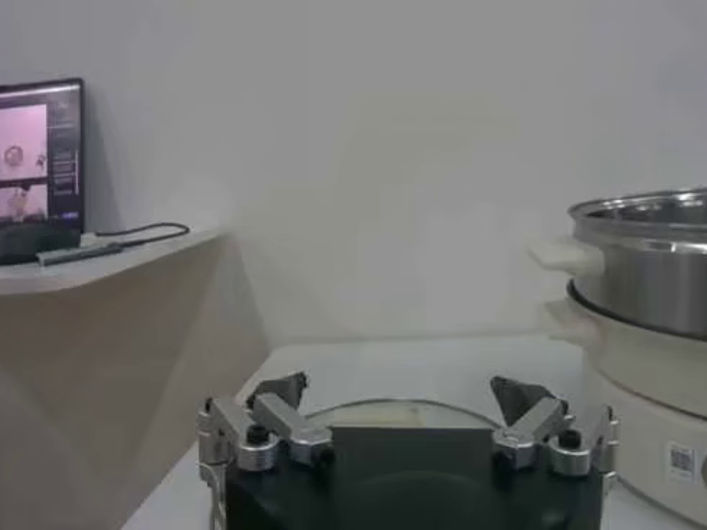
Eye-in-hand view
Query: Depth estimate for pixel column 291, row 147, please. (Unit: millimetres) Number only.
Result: 726
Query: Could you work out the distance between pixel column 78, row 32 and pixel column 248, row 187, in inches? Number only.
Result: 14.0
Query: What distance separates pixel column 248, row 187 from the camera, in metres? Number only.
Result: 0.752
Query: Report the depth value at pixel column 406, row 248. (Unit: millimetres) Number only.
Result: 721
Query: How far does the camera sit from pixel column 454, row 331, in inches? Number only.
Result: 28.7
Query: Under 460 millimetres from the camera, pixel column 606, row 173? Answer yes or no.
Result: no
